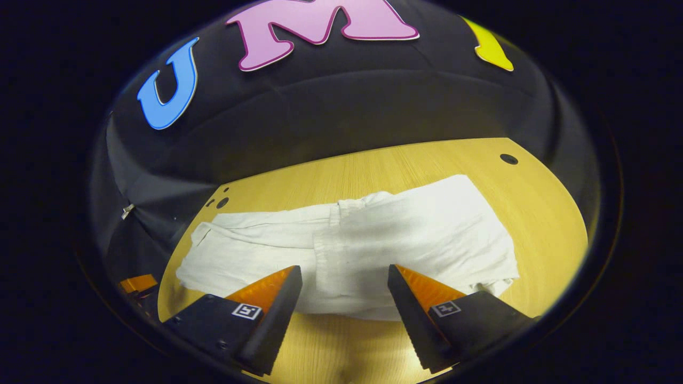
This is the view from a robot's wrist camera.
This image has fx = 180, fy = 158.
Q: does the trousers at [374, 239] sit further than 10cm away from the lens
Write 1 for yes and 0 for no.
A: 1
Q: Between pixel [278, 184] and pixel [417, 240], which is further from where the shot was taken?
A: pixel [278, 184]
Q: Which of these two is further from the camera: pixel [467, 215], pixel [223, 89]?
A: pixel [223, 89]
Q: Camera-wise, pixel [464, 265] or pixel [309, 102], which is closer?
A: pixel [464, 265]
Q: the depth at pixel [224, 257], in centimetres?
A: 28.3cm
